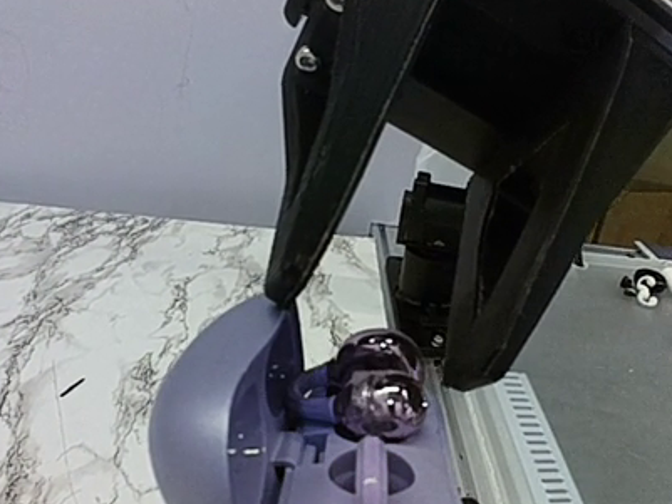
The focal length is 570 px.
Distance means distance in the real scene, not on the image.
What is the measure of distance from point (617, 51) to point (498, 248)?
0.051m

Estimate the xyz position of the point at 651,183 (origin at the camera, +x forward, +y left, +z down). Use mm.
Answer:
(2513, -1573, -335)

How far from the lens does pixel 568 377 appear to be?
0.500 m

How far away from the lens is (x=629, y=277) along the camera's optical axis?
719 mm

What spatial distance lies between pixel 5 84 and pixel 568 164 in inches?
33.27

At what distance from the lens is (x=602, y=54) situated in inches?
4.15

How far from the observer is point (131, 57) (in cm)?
70.2

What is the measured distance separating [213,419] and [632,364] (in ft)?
1.873

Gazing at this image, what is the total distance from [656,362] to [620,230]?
2360 mm

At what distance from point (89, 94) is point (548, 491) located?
72.8cm

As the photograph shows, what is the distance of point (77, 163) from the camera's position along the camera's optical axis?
2.503ft

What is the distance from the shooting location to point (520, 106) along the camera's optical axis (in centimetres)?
13.7

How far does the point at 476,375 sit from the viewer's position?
9.5cm

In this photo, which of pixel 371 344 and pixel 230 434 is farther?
pixel 371 344

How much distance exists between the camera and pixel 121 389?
0.420m

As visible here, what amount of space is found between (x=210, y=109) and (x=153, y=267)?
245 mm

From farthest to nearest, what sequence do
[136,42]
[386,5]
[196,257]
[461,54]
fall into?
[136,42], [196,257], [461,54], [386,5]

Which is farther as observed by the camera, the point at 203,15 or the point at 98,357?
the point at 203,15

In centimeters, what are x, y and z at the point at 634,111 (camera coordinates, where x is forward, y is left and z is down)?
(9.8, -5.8, -2.7)

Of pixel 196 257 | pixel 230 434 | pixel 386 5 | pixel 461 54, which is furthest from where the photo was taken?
pixel 196 257

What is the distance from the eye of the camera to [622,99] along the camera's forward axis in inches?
3.82

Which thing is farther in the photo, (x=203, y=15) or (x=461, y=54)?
(x=203, y=15)

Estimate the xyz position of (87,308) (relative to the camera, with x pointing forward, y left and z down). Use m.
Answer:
(0.516, 0.242, 0.057)
